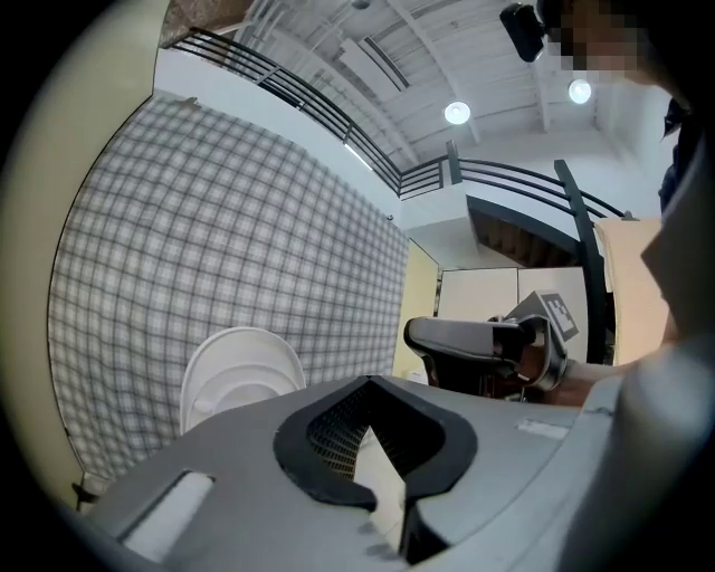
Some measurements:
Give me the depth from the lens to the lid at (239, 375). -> 34.8 cm
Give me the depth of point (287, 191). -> 67.6 cm
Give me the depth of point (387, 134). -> 309.1 cm
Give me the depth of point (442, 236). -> 252.4 cm
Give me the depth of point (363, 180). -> 204.8 cm
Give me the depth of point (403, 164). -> 374.1 cm
